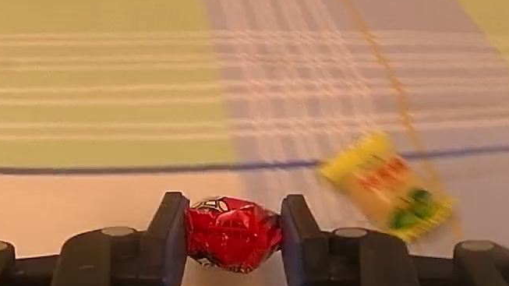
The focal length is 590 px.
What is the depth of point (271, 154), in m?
0.220
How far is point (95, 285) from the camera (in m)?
0.082
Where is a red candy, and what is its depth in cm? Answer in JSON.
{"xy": [233, 234], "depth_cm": 13.5}
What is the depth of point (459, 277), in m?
0.091
